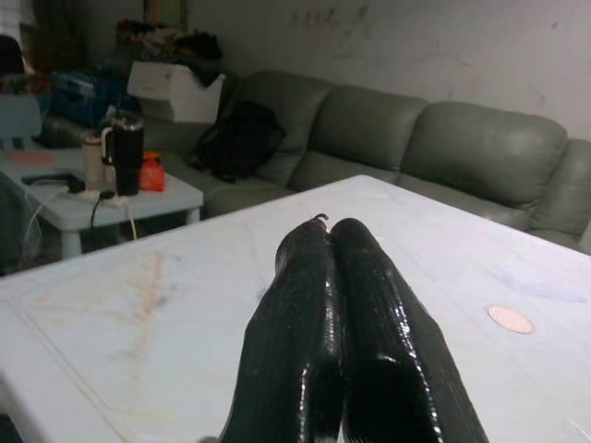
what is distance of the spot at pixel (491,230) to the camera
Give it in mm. 754
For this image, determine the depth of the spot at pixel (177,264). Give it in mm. 408
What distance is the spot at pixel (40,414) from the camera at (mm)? 229
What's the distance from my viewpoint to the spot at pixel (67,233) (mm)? 1013
